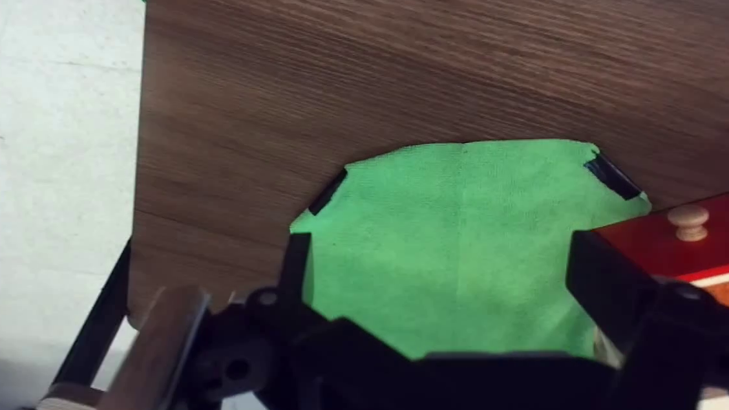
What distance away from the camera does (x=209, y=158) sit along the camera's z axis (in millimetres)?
418

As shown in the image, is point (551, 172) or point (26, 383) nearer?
point (551, 172)

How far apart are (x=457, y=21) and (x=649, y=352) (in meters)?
0.30

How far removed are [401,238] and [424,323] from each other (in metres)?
0.09

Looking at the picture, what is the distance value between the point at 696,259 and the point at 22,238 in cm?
164.9

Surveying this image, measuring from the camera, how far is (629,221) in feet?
1.26

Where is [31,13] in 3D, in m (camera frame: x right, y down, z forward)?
(-0.793, -0.456, 1.126)

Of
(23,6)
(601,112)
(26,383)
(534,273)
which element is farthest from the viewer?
(26,383)

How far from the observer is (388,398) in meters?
0.08

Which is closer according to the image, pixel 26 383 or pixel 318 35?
pixel 318 35

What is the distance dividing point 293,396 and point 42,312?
177.2 cm

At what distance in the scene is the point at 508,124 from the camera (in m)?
0.37

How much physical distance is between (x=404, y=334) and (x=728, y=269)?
263 millimetres

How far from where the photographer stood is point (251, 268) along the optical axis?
0.46 meters

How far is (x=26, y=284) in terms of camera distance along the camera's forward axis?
1.48 meters

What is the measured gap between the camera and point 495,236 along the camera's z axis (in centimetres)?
40.6

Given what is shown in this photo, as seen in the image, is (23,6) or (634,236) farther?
(23,6)

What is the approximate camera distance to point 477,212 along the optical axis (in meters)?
0.40

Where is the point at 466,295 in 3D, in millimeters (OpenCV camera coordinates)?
(92, 82, 432)

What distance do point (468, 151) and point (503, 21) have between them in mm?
100

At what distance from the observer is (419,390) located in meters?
0.08

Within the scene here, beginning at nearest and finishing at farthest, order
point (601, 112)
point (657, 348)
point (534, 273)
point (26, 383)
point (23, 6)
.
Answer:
1. point (657, 348)
2. point (601, 112)
3. point (534, 273)
4. point (23, 6)
5. point (26, 383)

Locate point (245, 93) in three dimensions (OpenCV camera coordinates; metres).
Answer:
(-0.098, -0.092, 0.389)
